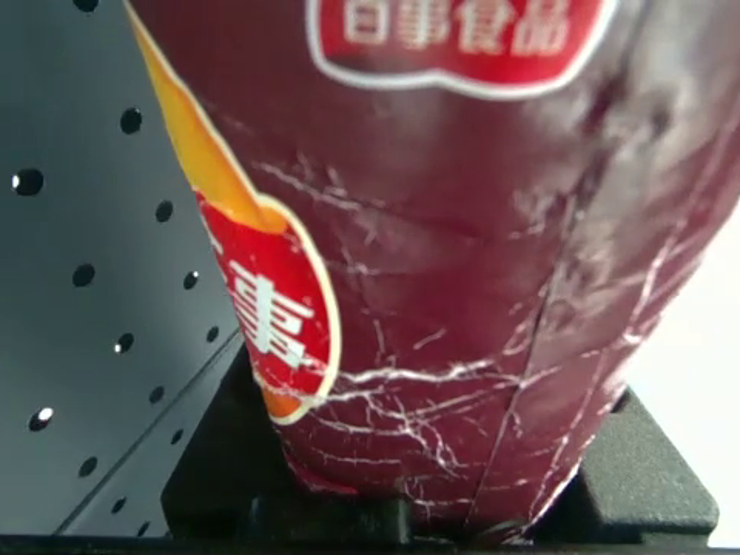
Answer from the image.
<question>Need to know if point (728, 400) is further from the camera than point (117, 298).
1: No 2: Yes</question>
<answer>2</answer>
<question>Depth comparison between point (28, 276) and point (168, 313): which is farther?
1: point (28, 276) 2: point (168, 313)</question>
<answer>2</answer>
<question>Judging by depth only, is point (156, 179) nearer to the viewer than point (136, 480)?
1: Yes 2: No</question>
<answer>1</answer>
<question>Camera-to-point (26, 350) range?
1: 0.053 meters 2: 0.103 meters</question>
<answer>2</answer>
